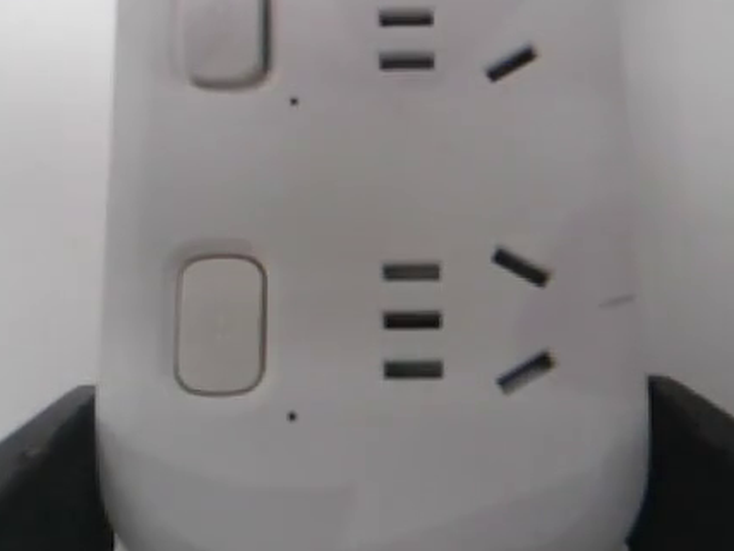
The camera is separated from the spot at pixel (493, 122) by 115 millimetres.
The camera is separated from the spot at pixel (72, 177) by 142 millimetres.
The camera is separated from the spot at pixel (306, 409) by 106 millimetres.
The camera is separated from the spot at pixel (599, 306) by 109 millimetres.
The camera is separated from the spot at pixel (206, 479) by 105 millimetres.
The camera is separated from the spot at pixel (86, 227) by 140 millimetres.
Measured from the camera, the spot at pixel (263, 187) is 113 millimetres away.
